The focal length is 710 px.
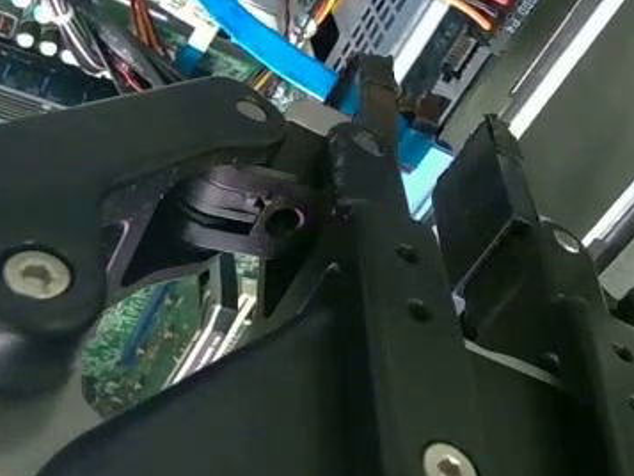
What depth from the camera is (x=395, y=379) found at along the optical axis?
71mm

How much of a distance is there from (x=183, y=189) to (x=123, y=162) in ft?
0.059

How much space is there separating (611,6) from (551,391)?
129 millimetres

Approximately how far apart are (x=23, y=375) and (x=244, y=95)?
5.9cm

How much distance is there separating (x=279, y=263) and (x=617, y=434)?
0.181 feet

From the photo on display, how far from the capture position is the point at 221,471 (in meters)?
0.064

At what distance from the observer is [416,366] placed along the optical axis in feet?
0.241

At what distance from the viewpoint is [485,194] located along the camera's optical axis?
0.429ft

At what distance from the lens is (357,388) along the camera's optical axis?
7.3cm

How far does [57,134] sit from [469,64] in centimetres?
12.7

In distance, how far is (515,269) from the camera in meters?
0.115

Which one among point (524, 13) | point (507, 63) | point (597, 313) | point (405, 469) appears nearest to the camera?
point (405, 469)

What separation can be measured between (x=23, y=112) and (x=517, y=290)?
0.870 feet

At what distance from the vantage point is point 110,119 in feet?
0.304

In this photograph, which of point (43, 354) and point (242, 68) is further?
point (242, 68)

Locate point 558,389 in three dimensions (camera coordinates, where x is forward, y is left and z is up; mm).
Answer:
(90, -31, -19)

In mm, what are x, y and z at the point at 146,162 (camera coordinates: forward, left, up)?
(89, 21, 9)

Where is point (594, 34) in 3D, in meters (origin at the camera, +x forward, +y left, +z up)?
(0.181, -0.075, 0.055)

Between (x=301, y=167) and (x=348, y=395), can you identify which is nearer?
(x=348, y=395)

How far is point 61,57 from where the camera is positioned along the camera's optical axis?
30.1 cm

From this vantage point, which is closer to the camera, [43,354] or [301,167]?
[43,354]

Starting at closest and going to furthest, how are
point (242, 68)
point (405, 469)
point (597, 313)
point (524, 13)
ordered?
point (405, 469) → point (597, 313) → point (524, 13) → point (242, 68)

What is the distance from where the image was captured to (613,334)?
0.094 meters
